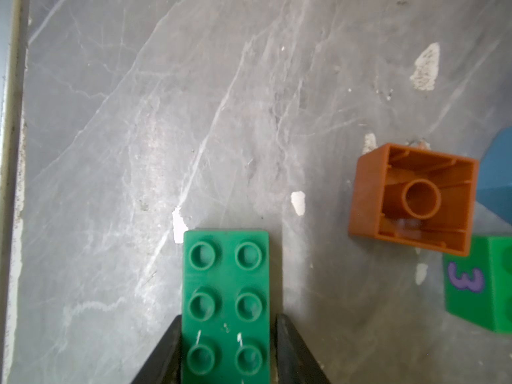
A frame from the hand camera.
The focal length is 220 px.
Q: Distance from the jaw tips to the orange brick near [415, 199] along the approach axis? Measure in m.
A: 0.015 meters
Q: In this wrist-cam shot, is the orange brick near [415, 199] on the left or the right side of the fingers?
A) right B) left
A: A
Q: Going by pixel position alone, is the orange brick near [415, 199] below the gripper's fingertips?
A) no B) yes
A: A
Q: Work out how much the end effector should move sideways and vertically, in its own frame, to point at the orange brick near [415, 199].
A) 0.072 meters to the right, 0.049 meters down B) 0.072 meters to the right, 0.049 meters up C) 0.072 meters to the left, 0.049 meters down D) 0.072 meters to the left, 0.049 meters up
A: B
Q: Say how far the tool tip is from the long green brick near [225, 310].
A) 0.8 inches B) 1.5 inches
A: A
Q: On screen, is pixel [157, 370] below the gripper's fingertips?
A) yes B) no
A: A
